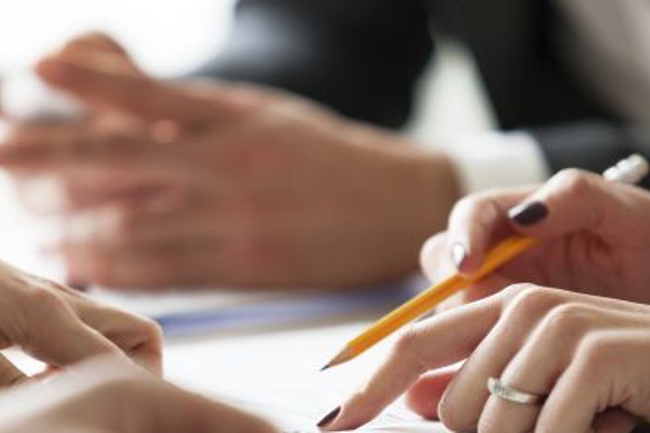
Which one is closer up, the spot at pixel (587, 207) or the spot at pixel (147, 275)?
The spot at pixel (587, 207).
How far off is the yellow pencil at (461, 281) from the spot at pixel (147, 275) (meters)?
Around 0.329 m.
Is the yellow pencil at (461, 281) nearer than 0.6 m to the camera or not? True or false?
False.
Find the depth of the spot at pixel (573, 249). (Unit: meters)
Around 0.917 m.
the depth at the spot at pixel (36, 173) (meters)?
Around 1.203 m.
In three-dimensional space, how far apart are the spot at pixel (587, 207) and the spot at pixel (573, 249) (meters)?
Around 0.023 m.
